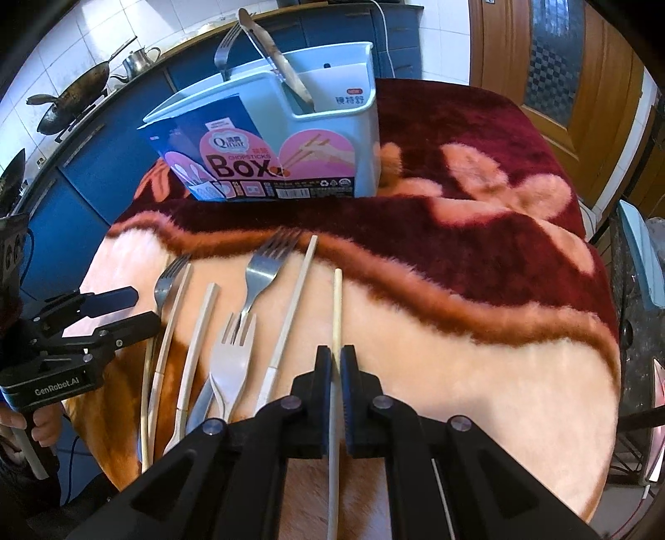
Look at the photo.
Let me know whether point (444, 450) is farther from the camera than 10 centimeters.
no
Does the photo show a pale chopstick?
yes
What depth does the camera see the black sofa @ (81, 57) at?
not in this picture
what depth is point (463, 209) at
15.5 centimeters
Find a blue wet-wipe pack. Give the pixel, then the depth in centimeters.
not in view
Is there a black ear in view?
no
